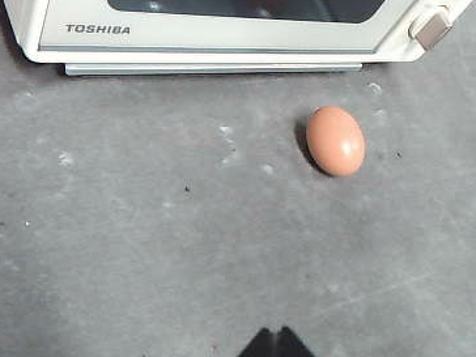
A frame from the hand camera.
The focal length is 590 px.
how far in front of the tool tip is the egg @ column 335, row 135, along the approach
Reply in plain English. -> Measured along the approach axis, the fingertips are short of the egg @ column 335, row 135 by 35.3 centimetres.
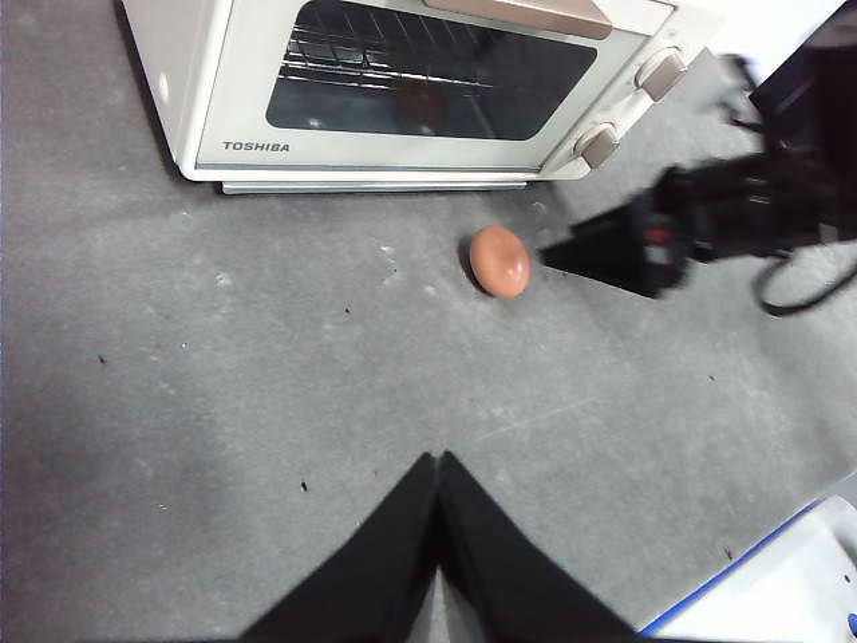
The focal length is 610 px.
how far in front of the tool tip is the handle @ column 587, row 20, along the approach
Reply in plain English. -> Measured along the approach axis, the fingertips are short of the handle @ column 587, row 20 by 28.2 centimetres.
